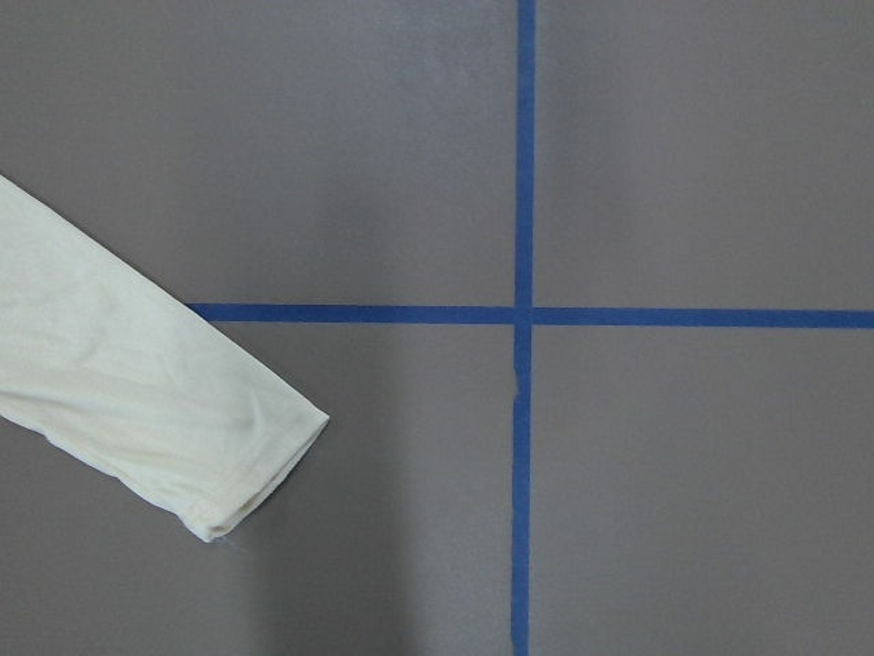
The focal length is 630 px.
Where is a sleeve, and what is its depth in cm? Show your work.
Location: (114, 369)
Edges: (59, 446), (167, 294)
Apparent size = sqrt((167 - 59)^2 + (446 - 294)^2) = 186 px
Physical size ≈ 10.6 cm
Depth = focal length * physical size / apparent size = 630 * 10.6 / 186 = 35.9 cm
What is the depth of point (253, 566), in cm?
35.5
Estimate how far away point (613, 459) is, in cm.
34.9
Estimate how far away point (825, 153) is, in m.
0.346
